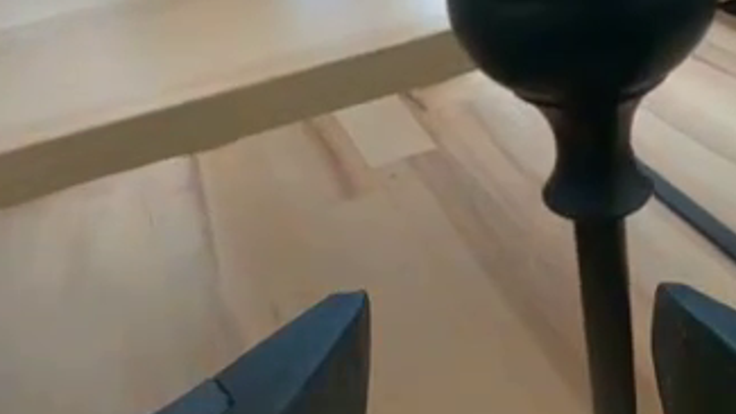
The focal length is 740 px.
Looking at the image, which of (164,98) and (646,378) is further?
(646,378)

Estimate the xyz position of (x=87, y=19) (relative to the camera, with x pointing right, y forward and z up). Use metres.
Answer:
(-0.087, 0.240, 0.059)

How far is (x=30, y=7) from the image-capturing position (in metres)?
0.27

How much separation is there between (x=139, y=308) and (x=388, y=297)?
0.387 feet

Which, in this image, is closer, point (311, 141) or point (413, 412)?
point (413, 412)

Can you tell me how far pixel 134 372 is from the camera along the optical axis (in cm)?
31.9

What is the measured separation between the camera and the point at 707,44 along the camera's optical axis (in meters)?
0.48

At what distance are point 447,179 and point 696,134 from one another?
0.14 m

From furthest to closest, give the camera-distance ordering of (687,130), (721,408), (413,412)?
(687,130)
(413,412)
(721,408)

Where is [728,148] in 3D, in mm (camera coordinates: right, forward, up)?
(192, 372, 31)

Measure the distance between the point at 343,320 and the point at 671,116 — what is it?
37.3 cm

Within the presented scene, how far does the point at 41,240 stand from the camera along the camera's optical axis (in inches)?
16.70

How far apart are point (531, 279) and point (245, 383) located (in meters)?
0.26

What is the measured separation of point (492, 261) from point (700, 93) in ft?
0.65

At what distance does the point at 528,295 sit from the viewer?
0.31 m

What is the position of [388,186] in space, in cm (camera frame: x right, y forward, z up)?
(1.2, 40.3, 1.1)

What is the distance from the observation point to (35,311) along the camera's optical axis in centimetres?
36.9

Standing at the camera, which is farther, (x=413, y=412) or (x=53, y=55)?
(x=413, y=412)

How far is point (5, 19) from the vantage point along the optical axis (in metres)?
0.26

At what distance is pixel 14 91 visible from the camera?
0.19 m

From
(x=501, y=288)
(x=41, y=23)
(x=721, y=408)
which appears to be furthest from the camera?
(x=501, y=288)

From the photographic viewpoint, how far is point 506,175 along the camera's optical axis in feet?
1.29

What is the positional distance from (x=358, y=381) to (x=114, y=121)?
0.310 ft
